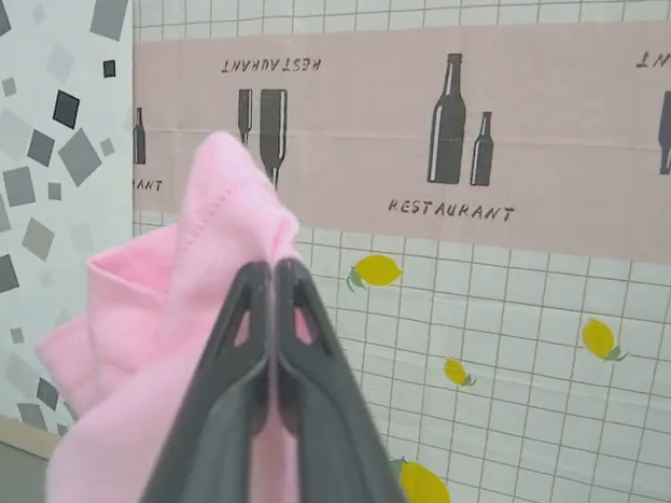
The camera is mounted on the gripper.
How far away does the spot at (250, 33) sit from the point where this was shot?
As far as I can tell, the spot at (250, 33) is 85.8 centimeters from the camera.
Depth estimate for the spot at (390, 137), please.
The depth of the spot at (390, 137) is 83.3 centimeters.
Taking depth into account, what's the distance between the spot at (509, 289) and the spot at (390, 137)?
The spot at (390, 137) lies at a distance from the spot at (509, 289) of about 28.5 centimeters.
How far off is the spot at (410, 313) from the spot at (443, 166)?
The estimated distance from the spot at (410, 313) to the spot at (443, 166) is 23.5 centimeters.
